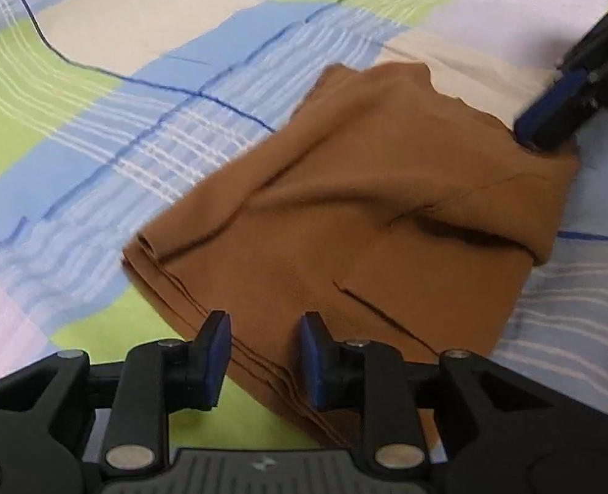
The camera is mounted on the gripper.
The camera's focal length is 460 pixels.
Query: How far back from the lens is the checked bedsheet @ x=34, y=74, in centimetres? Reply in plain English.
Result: The depth of the checked bedsheet @ x=34, y=74 is 30.8 centimetres.
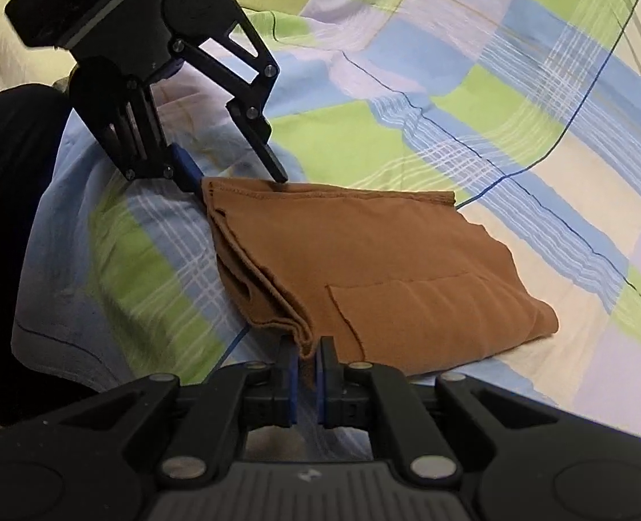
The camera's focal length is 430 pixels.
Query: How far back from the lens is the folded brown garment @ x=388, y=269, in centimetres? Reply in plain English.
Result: The depth of the folded brown garment @ x=388, y=269 is 21.8 centimetres.
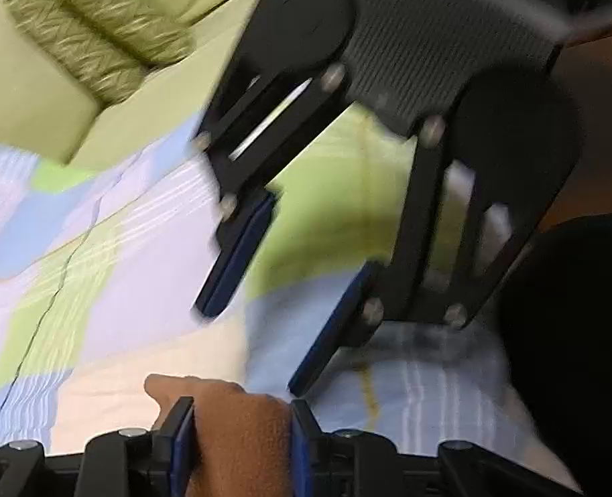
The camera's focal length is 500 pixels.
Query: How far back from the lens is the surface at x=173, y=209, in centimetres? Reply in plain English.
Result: The depth of the surface at x=173, y=209 is 36.1 centimetres.
